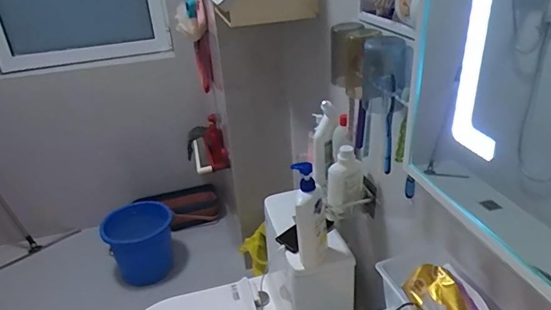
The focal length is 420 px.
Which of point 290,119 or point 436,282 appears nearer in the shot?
point 436,282

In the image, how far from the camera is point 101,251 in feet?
6.744

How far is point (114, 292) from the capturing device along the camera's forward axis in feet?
6.491

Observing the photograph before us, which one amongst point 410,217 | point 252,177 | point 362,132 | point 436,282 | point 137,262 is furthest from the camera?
point 252,177

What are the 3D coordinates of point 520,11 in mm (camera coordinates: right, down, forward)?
(1221, -714, 2080)

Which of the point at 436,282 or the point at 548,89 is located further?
the point at 548,89

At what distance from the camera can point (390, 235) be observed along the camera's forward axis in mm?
1130

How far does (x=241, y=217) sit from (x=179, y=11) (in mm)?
1101

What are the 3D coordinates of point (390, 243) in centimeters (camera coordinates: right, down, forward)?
(31.1, 23.9, 112.8)

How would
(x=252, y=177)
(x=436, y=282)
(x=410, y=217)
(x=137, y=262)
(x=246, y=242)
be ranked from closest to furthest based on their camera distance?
(x=436, y=282), (x=410, y=217), (x=246, y=242), (x=137, y=262), (x=252, y=177)

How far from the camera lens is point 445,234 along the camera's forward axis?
806 millimetres

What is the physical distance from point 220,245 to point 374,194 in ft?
4.528

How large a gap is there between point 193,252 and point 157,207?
0.394 m

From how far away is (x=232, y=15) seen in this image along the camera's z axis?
1.137 meters

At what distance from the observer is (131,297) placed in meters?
1.980

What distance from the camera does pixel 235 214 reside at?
2.306 metres

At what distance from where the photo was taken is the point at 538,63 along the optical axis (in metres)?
2.224

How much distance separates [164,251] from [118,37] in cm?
121.7

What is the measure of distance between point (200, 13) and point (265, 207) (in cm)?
89.3

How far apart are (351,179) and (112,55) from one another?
1500 mm

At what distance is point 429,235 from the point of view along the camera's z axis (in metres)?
0.816

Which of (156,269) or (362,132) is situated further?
(156,269)

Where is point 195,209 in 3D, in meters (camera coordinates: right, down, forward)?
(-0.446, 0.306, 2.339)
